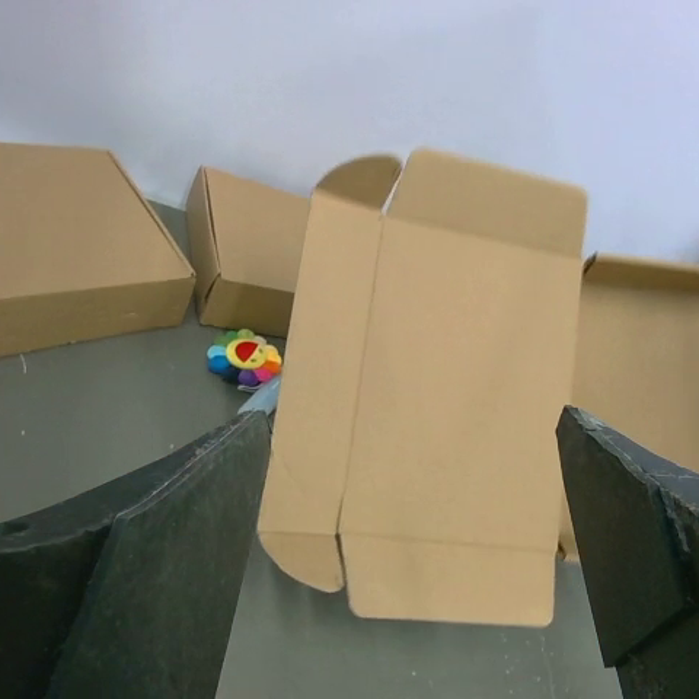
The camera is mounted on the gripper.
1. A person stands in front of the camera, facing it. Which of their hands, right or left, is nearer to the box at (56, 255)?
Right
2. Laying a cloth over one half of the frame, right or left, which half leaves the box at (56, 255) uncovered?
Right
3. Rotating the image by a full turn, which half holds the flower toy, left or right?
Left
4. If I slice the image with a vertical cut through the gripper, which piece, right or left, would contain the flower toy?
Left
